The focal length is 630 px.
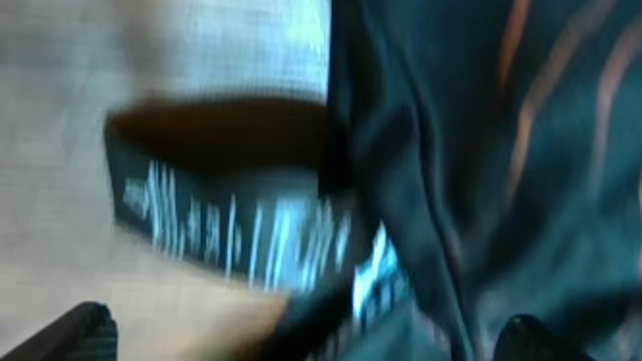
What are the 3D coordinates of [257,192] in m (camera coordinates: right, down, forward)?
(-0.010, 0.002, 0.102)

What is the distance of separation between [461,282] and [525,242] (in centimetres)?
1.3

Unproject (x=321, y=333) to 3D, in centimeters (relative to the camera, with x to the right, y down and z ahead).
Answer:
(0.0, 3.5, 14.8)

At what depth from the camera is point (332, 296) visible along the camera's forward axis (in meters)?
0.142

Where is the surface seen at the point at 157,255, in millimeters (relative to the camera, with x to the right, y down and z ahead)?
(-35, 16, 136)

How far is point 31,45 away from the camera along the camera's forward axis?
9.3 cm

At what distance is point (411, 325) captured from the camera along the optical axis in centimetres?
13.5

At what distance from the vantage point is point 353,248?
0.117 metres

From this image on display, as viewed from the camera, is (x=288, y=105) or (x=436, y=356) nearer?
(x=288, y=105)

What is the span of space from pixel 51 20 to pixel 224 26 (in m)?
0.025

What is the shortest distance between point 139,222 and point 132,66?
0.035 metres

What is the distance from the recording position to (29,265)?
0.137 metres

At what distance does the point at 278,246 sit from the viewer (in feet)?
0.365

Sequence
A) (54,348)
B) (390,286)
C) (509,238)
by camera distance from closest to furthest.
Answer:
1. (54,348)
2. (509,238)
3. (390,286)

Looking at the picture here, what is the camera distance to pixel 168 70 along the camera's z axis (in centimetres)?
9.7

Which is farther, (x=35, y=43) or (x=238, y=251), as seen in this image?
(x=238, y=251)

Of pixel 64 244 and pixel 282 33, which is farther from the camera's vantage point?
pixel 64 244

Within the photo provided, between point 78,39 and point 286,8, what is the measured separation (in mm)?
32

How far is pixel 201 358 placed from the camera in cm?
17.2

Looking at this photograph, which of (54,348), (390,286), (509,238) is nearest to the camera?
(54,348)

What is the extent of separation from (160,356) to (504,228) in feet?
0.357

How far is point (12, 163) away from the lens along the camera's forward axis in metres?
0.112
